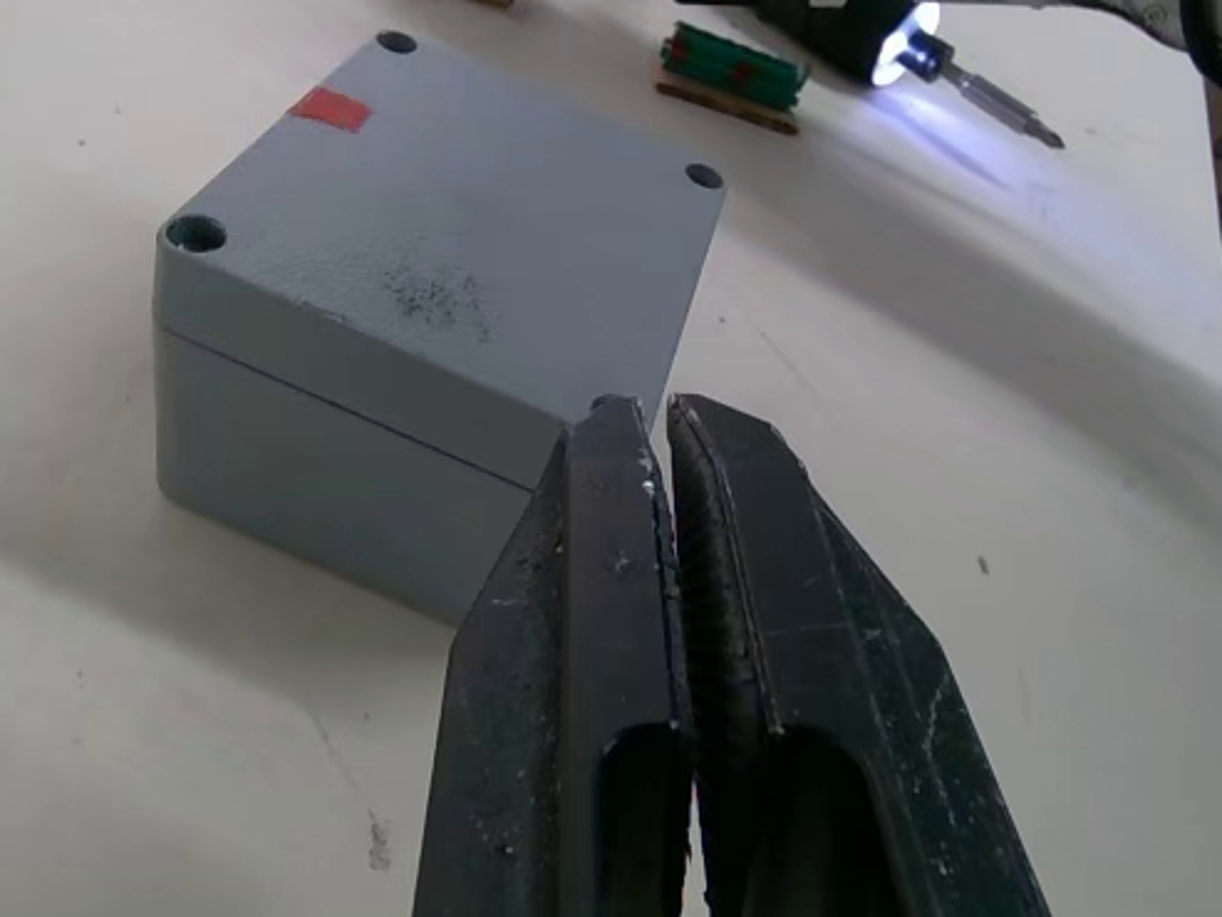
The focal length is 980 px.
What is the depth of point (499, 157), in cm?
16.8
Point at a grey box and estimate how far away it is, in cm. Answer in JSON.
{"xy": [417, 283], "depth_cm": 13.8}
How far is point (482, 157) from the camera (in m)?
0.166
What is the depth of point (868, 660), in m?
0.063
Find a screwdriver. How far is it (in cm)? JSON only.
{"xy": [928, 55], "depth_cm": 36.8}
